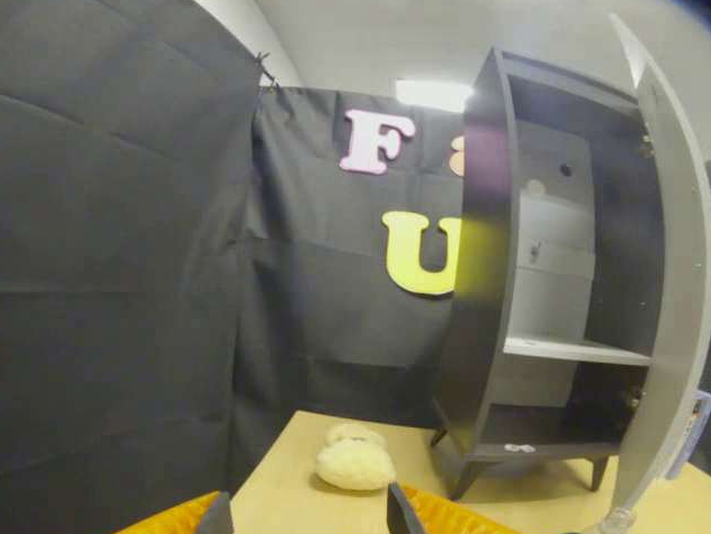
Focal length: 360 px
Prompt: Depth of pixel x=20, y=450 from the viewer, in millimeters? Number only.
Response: 372

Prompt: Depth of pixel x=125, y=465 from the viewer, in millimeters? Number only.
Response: 651

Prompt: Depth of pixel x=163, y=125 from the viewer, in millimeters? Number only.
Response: 871

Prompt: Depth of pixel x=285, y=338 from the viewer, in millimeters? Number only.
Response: 1254

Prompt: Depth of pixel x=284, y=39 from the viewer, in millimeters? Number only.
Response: 2884

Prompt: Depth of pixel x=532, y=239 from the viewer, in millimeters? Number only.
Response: 910

